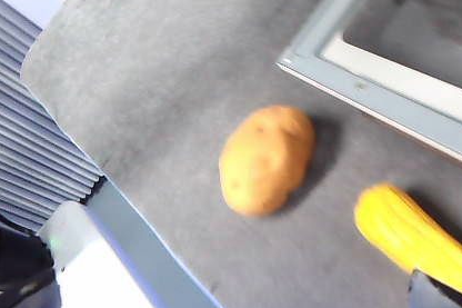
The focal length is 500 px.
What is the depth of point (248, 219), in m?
0.420
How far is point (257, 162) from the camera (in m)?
0.370
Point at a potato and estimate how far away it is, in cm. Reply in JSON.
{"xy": [267, 158], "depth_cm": 36.9}
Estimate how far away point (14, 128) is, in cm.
152.9
